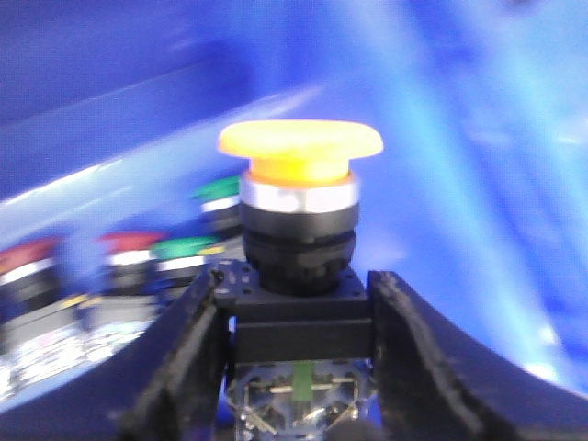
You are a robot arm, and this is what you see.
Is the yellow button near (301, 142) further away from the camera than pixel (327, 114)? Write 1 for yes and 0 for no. 0
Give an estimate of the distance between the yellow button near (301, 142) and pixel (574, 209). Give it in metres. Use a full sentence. The distance from the yellow button near (301, 142) to pixel (574, 209) is 0.148 m.
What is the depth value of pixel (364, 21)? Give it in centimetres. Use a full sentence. Seen from the camera, pixel (364, 21) lies at a depth of 19.1 cm.
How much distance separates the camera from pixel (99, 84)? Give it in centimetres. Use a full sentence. Pixel (99, 84) is at a depth of 31.2 cm.
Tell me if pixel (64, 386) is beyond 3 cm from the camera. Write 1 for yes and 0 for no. 1
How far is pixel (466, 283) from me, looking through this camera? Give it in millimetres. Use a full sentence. Pixel (466, 283) lies at roughly 175 mm from the camera.
